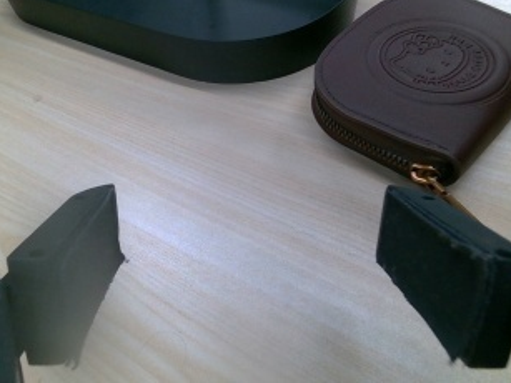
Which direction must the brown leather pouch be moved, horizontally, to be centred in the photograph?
left

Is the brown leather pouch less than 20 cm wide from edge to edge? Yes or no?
yes

